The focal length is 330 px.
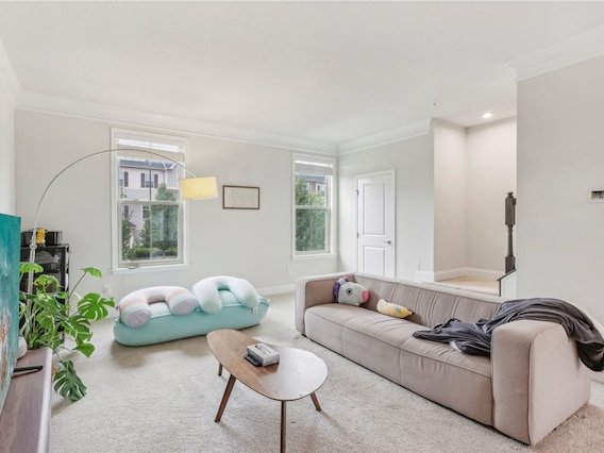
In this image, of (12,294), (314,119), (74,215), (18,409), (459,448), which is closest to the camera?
(18,409)

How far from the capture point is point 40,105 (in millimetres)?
3505

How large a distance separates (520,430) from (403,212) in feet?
11.7

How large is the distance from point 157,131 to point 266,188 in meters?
1.78

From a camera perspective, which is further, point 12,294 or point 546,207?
point 546,207

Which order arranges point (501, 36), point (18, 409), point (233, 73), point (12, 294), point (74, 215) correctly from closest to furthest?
point (18, 409), point (12, 294), point (501, 36), point (233, 73), point (74, 215)

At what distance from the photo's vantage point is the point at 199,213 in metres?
4.59

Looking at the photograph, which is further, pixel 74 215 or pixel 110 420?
pixel 74 215

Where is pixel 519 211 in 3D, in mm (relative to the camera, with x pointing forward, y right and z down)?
(3017, 1927, -138)

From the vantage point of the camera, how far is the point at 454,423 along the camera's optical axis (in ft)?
6.47

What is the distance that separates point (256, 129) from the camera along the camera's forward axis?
495 cm

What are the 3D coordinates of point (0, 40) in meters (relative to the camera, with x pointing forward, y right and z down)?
(2.41, -2.28, -1.40)

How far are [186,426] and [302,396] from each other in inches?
31.8

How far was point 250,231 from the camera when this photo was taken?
5.10 metres

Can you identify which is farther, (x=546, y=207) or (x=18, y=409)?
(x=546, y=207)

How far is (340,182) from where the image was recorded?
20.0ft

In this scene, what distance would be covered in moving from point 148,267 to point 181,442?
9.28 ft

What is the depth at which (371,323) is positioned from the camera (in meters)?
2.69

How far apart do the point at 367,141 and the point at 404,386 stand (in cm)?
409

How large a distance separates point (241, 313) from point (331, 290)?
99 centimetres

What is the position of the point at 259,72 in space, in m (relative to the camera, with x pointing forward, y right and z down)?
(3.04, -0.39, -1.42)

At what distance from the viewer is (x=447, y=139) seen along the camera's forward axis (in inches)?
194

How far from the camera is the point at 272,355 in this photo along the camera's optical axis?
1.97 metres
